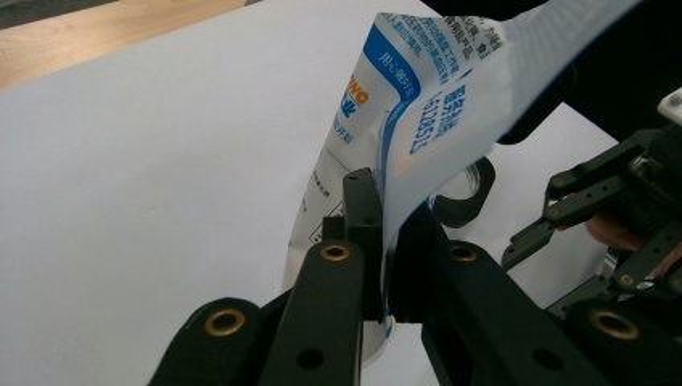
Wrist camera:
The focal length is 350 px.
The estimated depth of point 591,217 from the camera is twenty-three centimetres.
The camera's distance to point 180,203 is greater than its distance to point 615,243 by five centimetres.
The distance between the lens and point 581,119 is fifty-one centimetres.
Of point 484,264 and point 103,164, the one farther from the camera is point 103,164.
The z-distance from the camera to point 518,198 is thirty-eight centimetres.
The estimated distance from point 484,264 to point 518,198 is thirty-six centimetres.
